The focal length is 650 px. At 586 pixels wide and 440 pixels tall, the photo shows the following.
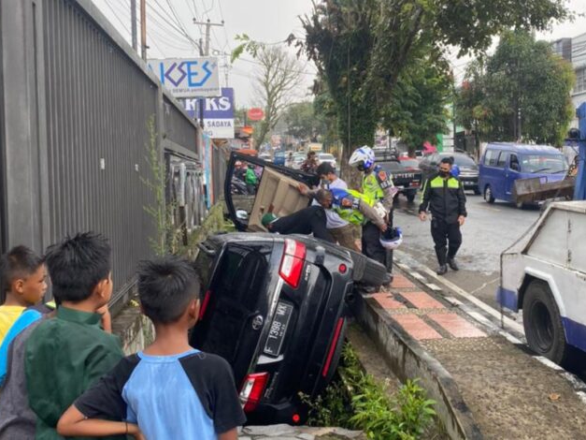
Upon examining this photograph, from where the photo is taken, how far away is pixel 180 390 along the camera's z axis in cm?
219

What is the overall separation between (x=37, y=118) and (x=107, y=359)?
1816 mm

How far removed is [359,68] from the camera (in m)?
15.9

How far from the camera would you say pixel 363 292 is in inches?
266

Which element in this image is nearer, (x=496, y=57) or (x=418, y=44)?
(x=418, y=44)

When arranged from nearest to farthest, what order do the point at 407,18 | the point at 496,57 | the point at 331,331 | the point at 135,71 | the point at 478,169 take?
the point at 331,331 → the point at 135,71 → the point at 407,18 → the point at 478,169 → the point at 496,57

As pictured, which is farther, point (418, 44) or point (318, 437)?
point (418, 44)

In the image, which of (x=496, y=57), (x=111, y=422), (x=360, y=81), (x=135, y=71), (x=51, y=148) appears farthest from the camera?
(x=496, y=57)

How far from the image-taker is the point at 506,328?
22.3ft

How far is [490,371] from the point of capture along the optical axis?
16.4 ft

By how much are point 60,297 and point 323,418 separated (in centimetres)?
297

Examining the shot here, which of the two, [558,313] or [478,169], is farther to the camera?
[478,169]

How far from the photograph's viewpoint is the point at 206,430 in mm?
2200

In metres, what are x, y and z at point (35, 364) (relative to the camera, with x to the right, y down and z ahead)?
(-0.88, 0.49, 2.25)

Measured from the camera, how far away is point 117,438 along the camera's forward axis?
2.33 m

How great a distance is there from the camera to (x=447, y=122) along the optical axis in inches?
1355

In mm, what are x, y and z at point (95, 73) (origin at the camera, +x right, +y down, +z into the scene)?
(-1496, -1111, 4982)

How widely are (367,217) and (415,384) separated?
10.8ft

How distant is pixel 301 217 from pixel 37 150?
369cm

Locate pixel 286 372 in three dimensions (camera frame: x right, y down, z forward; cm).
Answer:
(-4, 103, 443)

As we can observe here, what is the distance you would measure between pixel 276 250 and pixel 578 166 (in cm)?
437

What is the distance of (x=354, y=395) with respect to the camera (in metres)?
4.71

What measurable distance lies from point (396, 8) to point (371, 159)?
6725 millimetres
